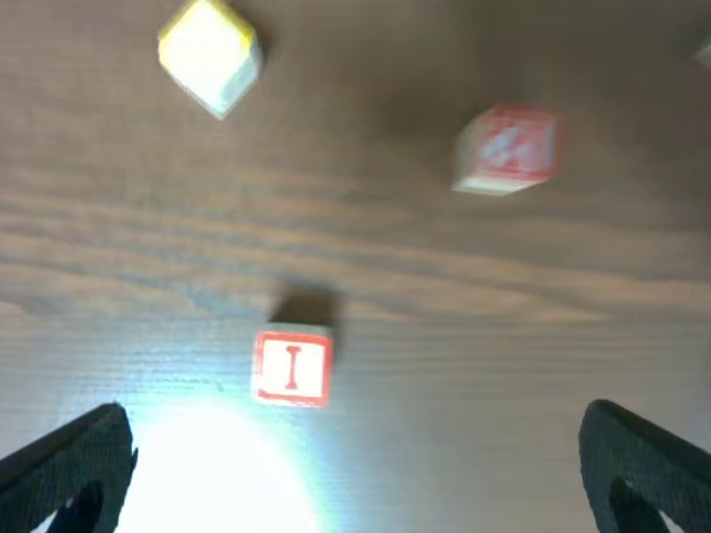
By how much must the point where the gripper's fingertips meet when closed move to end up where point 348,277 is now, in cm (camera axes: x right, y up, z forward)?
(-0.2, 2.9, 14.1)

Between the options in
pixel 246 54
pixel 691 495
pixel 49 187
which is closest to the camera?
pixel 691 495

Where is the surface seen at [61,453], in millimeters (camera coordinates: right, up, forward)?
(-47, -30, 76)

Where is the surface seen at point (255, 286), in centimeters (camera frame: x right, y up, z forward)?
(-4.9, -1.0, 23.4)

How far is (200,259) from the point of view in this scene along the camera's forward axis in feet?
0.76

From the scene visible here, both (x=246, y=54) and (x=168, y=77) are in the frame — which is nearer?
(x=246, y=54)

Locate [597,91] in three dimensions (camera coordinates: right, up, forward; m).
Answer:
(0.122, 0.089, 0.243)

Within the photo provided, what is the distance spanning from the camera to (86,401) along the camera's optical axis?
0.23 meters

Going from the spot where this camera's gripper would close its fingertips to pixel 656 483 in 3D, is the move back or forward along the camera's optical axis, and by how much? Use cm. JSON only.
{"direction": "back", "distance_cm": 2.7}

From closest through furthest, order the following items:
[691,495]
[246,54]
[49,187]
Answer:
[691,495], [246,54], [49,187]

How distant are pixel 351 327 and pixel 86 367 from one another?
130 mm

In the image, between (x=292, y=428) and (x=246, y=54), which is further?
(x=292, y=428)

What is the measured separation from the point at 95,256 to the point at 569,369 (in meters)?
0.24

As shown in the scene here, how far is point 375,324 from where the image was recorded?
0.24 metres

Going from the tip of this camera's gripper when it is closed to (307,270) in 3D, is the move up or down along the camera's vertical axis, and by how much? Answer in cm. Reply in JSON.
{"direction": "up", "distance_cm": 3.3}

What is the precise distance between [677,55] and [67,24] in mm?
304

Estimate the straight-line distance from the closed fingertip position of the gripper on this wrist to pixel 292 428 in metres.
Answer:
0.15

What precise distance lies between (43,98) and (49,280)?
88 millimetres

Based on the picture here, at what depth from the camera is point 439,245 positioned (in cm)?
23.9

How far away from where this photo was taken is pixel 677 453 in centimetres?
7.0

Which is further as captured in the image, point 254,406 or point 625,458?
point 254,406

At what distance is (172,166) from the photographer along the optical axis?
230mm

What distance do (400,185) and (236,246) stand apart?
0.09m

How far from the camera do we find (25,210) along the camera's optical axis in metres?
0.23

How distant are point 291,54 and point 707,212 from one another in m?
0.23

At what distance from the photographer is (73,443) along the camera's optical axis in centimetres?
7.9

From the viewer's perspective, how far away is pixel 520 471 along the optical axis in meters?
0.24
